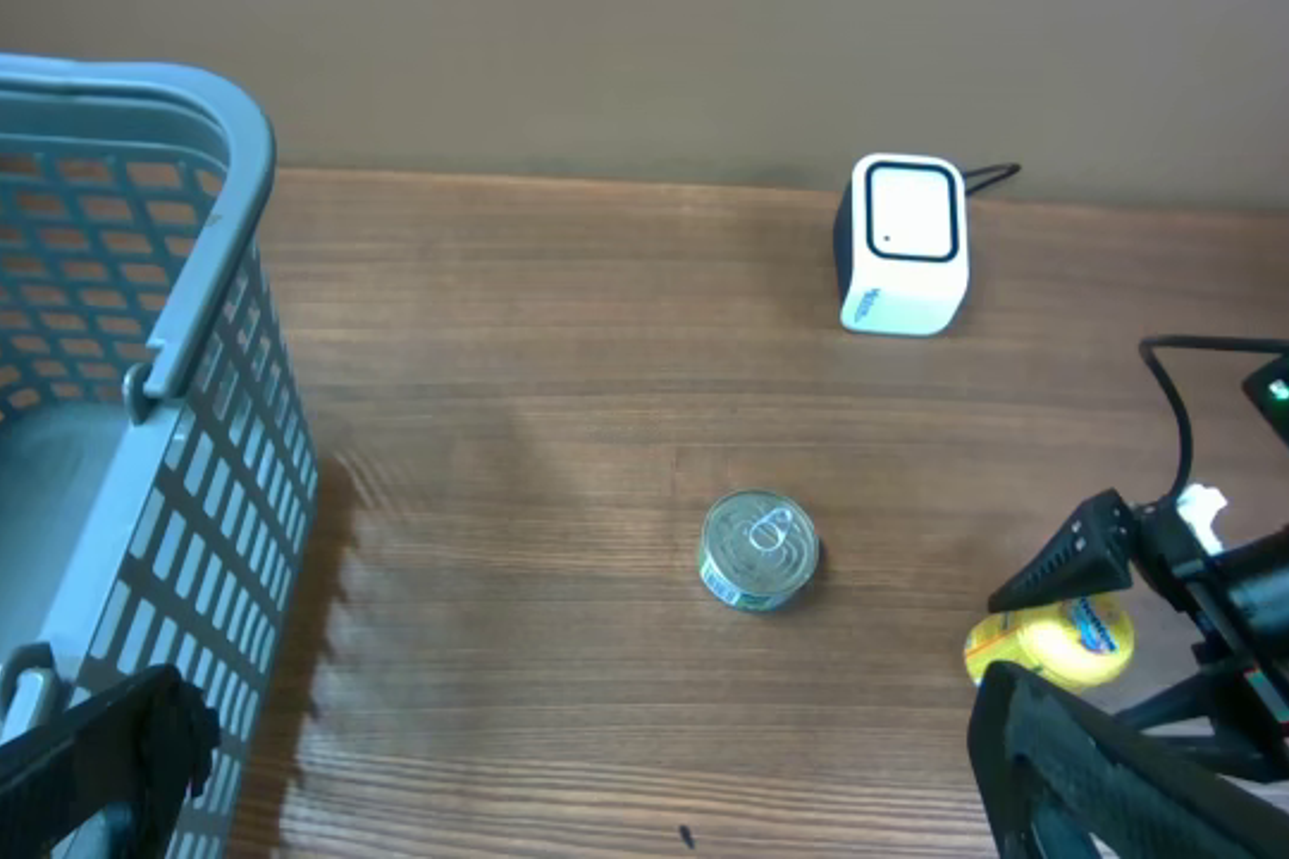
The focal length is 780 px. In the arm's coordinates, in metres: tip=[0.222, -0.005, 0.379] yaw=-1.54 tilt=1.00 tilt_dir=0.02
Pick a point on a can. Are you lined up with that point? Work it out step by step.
Can: pixel (757, 557)
Going straight down, the gripper lands at: (567, 857)
Error right in the image: about 0.119 m
Error up in the image: about 0.169 m
Image right, in the arm's axes = (cos(yaw), sin(yaw)) = (cos(-1.54), sin(-1.54)) = (0.031, -1.000)
Image up, in the arm's axes = (-sin(yaw), cos(yaw)) = (1.000, 0.031)
Move = error right * image right + error up * image up = 0.119 * (0.031, -1.000) + 0.169 * (1.000, 0.031) = (0.173, -0.114) m
New position = tip + move = (0.222, -0.005) + (0.173, -0.114) = (0.395, -0.119) m
Distance to move = sqrt(0.173^2 + (-0.114)^2) = 0.207 m
Lined up (within 0.02 m)? 0.207 >= 0.02, so no
